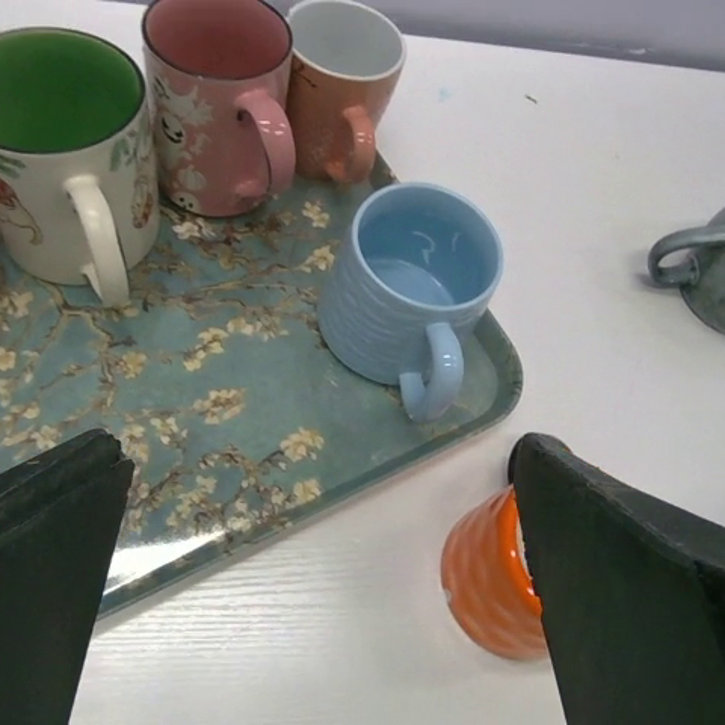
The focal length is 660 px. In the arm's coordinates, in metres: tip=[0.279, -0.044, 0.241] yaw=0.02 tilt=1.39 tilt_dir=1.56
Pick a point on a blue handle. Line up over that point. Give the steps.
Blue handle: pixel (429, 396)
Going straight down, the gripper lands at: (256, 606)
Gap right in the image ≈ 0.084 m
Gap up in the image ≈ 0.105 m
Image right, in the arm's axes = (cos(yaw), sin(yaw)) = (cos(0.02), sin(0.02)) = (1.000, 0.020)
Image up, in the arm's axes = (-sin(yaw), cos(yaw)) = (-0.020, 1.000)
Move = gap right × image right + gap up × image up = 0.084 × (1.000, 0.020) + 0.105 × (-0.020, 1.000) = (0.082, 0.107) m
Goal = tip + move = (0.279, -0.044) + (0.082, 0.107) = (0.361, 0.063) m
Length of the move = √(0.082² + 0.107²) = 0.135 m
Lined up before the move (within 0.02 m)? 0.135 ≥ 0.02, so no
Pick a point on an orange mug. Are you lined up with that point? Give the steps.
Orange mug: pixel (496, 604)
Going straight down, the gripper lands at: (256, 606)
Gap right in the image ≈ 0.114 m
Gap up in the image ≈ -0.003 m
Image right, in the arm's axes = (cos(yaw), sin(yaw)) = (cos(0.02), sin(0.02)) = (1.000, 0.020)
Image up, in the arm's axes = (-sin(yaw), cos(yaw)) = (-0.020, 1.000)
Move = gap right × image right + gap up × image up = 0.114 × (1.000, 0.020) + (-0.003) × (-0.020, 1.000) = (0.114, -0.001) m
Goal = tip + move = (0.279, -0.044) + (0.114, -0.001) = (0.393, -0.045) m
Length of the move = √(0.114² + (-0.001)²) = 0.114 m
Lined up (within 0.02 m)? 0.114 ≥ 0.02, so no
